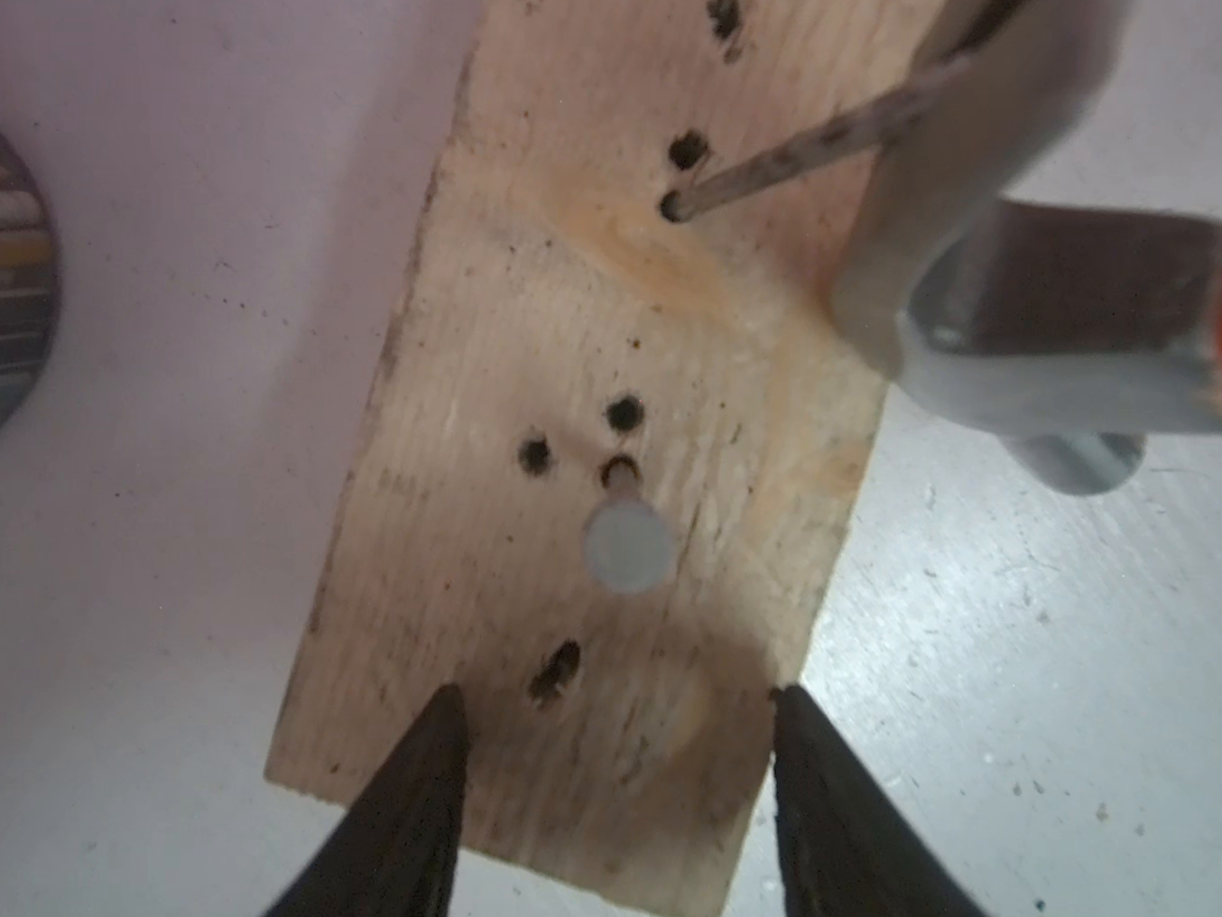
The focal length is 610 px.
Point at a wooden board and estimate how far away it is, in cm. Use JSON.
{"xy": [568, 304], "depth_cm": 9.6}
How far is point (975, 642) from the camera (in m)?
0.14
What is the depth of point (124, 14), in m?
0.13
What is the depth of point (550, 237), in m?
0.10
